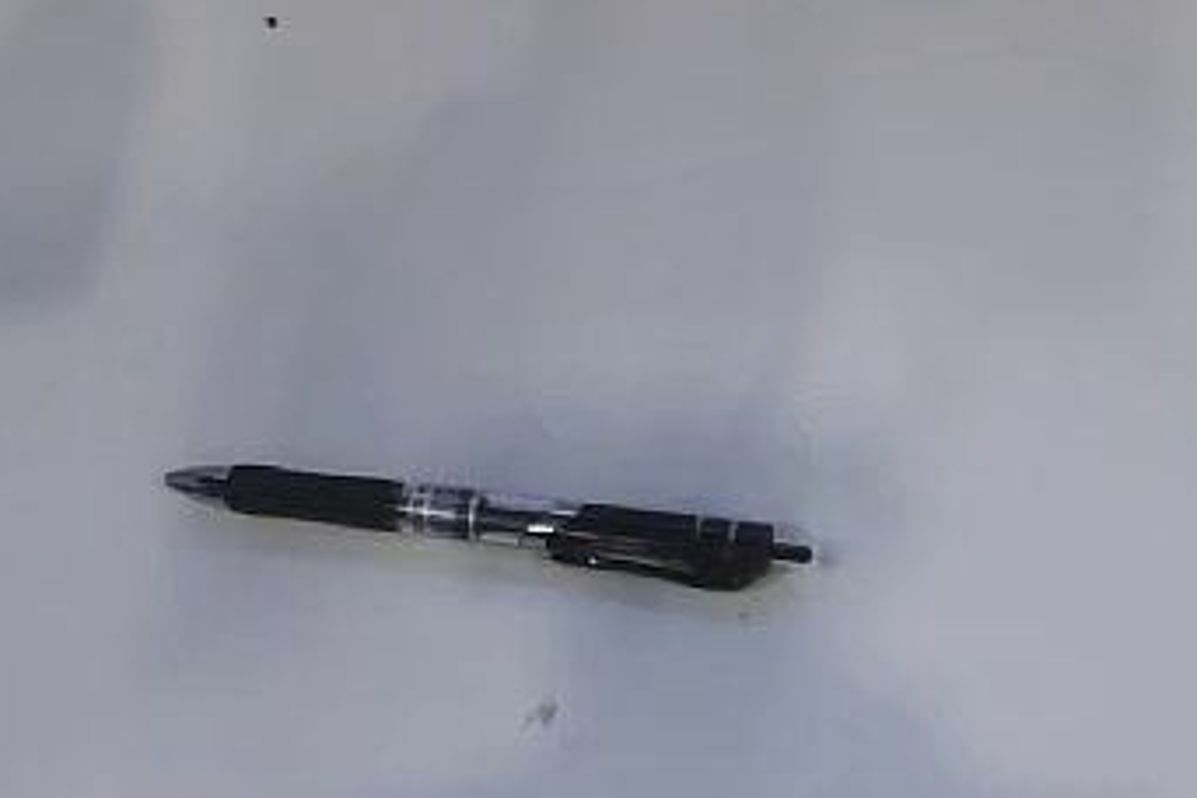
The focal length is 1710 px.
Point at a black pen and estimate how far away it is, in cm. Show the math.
Location: (694, 551)
Edge pixels: (172, 488), (794, 563)
Span in the image = sqrt((794 - 172)^2 + (563 - 488)^2) = 627 px
Real span ≈ 14.2 cm
Distance = focal length * real span / span in the image = 1710 * 14.2 / 627 = 38.7 cm
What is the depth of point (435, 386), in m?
0.40
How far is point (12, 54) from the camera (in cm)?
42.7
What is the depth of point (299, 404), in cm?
39.8
